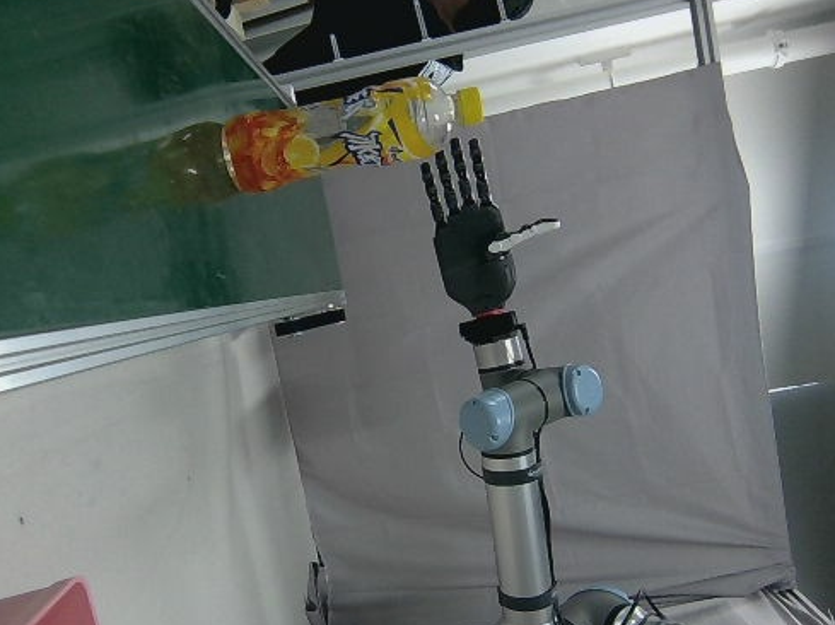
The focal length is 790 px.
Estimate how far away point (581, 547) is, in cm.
155.7
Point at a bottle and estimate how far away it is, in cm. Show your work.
Position in the image: (393, 122)
Edges: (312, 105), (326, 170)
Size in the image = sqrt((326 - 312)**2 + (170 - 105)**2) = 66 px
Physical size ~ 5.5 cm
Depth = focal length * physical size / size in the image = 790 * 5.5 / 66 = 65.8 cm
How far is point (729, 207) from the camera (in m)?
1.462
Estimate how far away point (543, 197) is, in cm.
148.5
